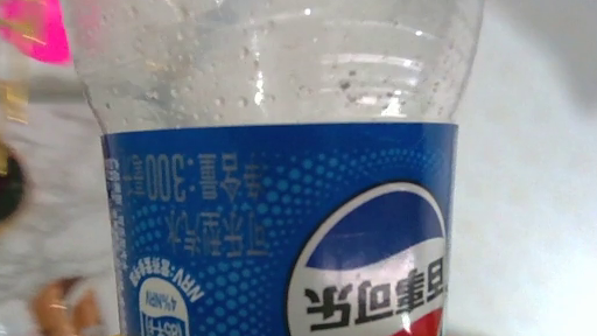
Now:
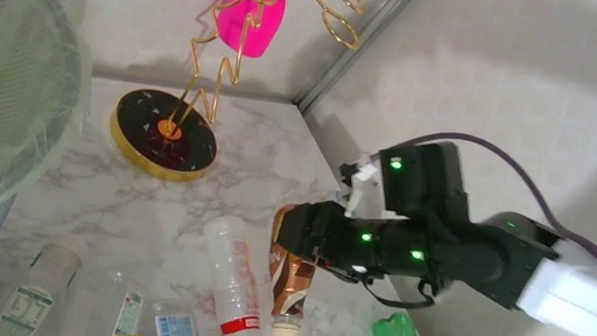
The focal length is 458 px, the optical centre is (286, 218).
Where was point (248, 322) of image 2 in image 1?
out of view
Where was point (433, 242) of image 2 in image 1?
moved
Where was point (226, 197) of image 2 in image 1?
[53, 250]
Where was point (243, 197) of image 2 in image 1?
[76, 243]
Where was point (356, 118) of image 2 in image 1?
hidden
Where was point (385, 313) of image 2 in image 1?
out of view
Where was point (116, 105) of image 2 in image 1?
out of view
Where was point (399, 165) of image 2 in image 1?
moved
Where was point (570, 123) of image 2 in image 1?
hidden
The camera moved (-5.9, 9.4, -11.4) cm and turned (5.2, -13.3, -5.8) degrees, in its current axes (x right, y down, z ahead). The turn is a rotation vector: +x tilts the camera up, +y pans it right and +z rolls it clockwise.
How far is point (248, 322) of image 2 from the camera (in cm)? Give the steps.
Match in image 1: out of view, so can't triangulate
Depth by eye ≈ 52.5 cm
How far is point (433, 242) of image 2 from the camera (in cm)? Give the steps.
Match in image 1: it moved, so can't triangulate
Depth by eye ≈ 39.0 cm
